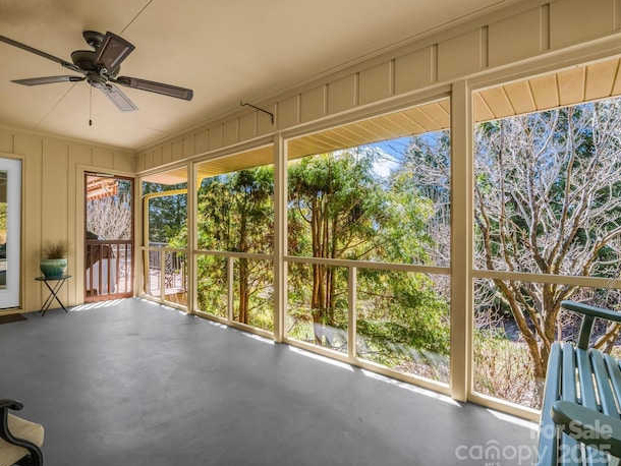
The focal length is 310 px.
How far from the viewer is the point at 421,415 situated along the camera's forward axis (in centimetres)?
210

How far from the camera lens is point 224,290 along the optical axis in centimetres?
473

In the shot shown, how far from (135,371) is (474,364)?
284 centimetres

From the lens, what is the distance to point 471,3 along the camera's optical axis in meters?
2.08

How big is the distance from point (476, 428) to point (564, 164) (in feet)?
6.87

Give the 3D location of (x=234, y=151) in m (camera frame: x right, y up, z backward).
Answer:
(-1.00, 1.07, -4.12)

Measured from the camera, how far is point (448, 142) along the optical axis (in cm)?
277

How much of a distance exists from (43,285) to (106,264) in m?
1.01

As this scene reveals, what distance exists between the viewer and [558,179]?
8.29 feet

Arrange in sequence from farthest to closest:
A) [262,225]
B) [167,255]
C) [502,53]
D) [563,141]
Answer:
[167,255] > [262,225] > [563,141] > [502,53]

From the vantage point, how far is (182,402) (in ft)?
7.34

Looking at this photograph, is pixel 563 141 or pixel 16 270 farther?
pixel 16 270

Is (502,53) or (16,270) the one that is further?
(16,270)

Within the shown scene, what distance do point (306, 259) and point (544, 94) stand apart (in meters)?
2.43

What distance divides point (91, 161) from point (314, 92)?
14.3 ft

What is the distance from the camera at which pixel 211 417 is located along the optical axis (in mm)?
2056

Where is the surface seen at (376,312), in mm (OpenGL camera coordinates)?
(664, -811, -3177)

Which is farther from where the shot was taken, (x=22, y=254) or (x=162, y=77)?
(x=22, y=254)

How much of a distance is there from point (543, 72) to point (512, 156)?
816 mm

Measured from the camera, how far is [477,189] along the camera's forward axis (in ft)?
9.17

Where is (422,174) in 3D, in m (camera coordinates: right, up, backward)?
(1.04, 0.54, -2.90)

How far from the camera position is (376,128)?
3099mm

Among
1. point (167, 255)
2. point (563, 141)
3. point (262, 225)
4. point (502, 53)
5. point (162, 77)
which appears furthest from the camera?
point (167, 255)
